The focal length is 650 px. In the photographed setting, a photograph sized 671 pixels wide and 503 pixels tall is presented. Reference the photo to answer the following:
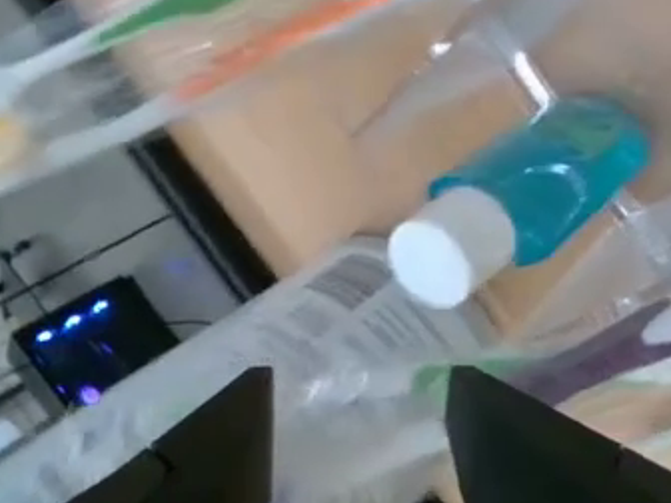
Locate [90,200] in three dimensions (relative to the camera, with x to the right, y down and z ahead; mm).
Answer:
(-908, -188, 2353)

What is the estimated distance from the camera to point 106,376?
2.206 metres

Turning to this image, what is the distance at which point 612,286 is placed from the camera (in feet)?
0.727

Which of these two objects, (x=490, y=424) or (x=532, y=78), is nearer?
(x=490, y=424)

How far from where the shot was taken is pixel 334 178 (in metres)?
0.285

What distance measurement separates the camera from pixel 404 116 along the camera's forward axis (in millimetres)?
248

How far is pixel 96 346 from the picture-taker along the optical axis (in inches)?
87.79

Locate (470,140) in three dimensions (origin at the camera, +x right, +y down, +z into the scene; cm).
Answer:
(4.7, -3.9, 23.4)

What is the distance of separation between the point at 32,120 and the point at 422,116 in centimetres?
14.2

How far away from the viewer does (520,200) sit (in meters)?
0.156

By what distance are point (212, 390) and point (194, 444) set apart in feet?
0.435

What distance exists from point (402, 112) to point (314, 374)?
0.340 ft

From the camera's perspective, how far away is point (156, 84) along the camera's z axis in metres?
0.155

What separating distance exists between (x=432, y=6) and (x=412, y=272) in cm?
11.6

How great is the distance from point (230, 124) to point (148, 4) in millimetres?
165

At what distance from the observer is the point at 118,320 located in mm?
2300

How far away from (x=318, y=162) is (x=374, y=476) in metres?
0.139

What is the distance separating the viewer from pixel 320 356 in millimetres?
222

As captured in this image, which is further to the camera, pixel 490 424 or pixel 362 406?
pixel 362 406

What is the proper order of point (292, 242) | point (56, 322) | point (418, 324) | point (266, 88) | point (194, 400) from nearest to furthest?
point (194, 400) → point (418, 324) → point (266, 88) → point (292, 242) → point (56, 322)

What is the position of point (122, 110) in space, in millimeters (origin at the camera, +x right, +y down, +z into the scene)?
(-51, -34, 153)

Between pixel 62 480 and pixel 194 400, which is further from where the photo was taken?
pixel 194 400

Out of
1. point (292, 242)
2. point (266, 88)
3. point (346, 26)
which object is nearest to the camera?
point (346, 26)
